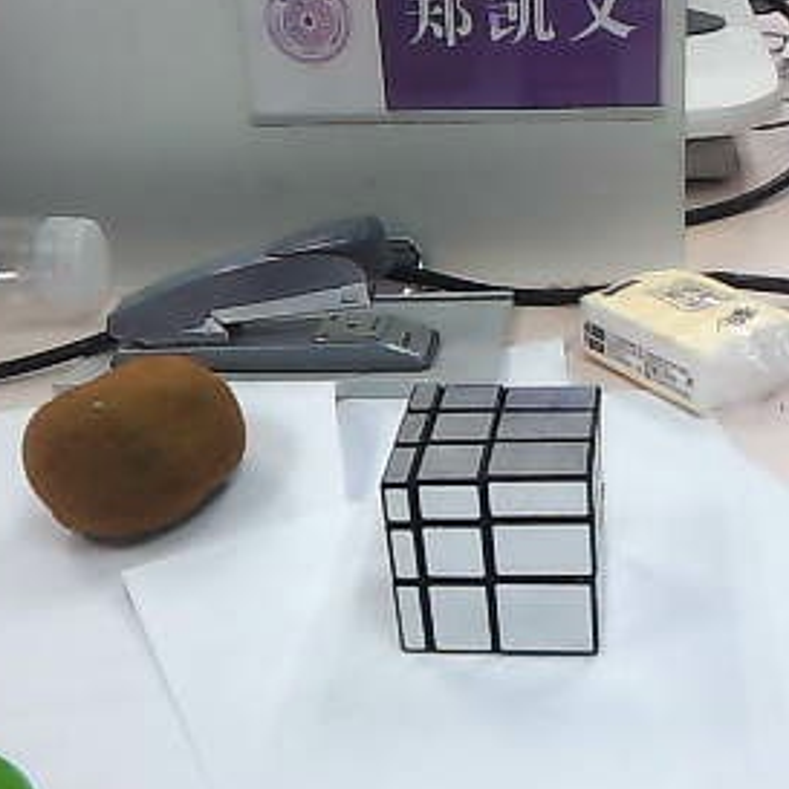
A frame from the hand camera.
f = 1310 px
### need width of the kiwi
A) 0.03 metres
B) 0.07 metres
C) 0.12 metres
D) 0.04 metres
B) 0.07 metres

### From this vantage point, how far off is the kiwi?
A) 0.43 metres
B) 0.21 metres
A) 0.43 metres

